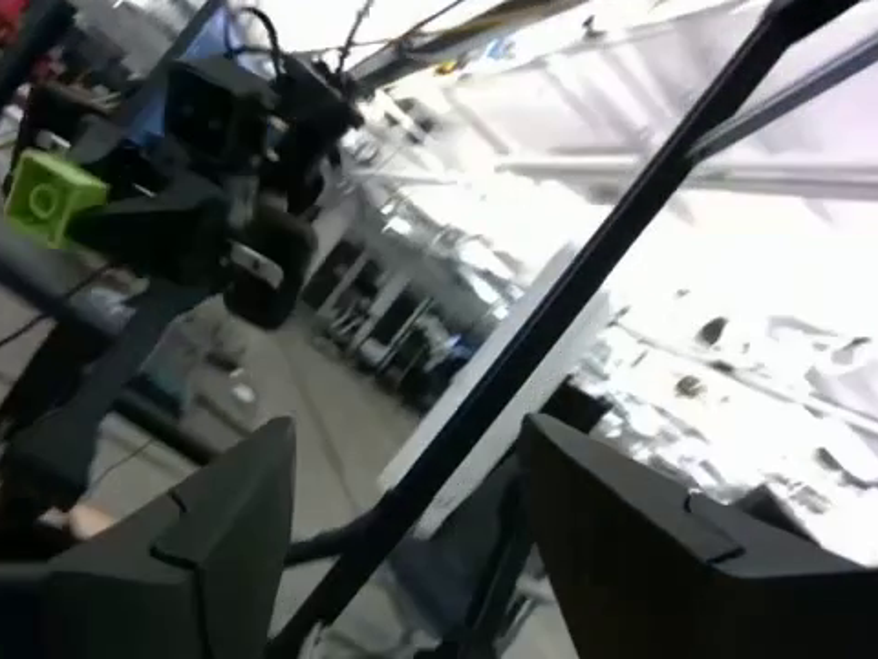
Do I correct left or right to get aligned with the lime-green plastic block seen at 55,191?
Left
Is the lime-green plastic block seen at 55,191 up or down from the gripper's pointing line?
Up
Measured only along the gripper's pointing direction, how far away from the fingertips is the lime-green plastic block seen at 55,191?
6.0 inches
